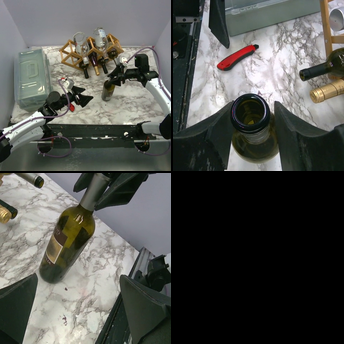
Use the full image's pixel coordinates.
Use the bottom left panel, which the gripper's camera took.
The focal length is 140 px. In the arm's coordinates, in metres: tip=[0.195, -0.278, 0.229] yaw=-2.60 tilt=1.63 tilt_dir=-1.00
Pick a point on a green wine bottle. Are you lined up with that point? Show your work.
Green wine bottle: at (67, 240)
Going straight down, the gripper lands at: (36, 333)
Error right in the image ≈ -0.004 m
Error up in the image ≈ 0.115 m
Image right, in the arm's axes = (cos(yaw), sin(yaw)) = (cos(-2.60), sin(-2.60)) = (-0.857, -0.516)
Image up, in the arm's axes = (-sin(yaw), cos(yaw)) = (0.516, -0.857)
Move = error right × image right + error up × image up = -0.004 × (-0.857, -0.516) + 0.115 × (0.516, -0.857) = (0.063, -0.096) m
Goal = tip + move = (0.195, -0.278) + (0.063, -0.096) = (0.258, -0.374) m
Distance to move = √(0.063² + (-0.096)²) = 0.115 m
Lined up (within 0.02 m)? 0.115 ≥ 0.02, so no
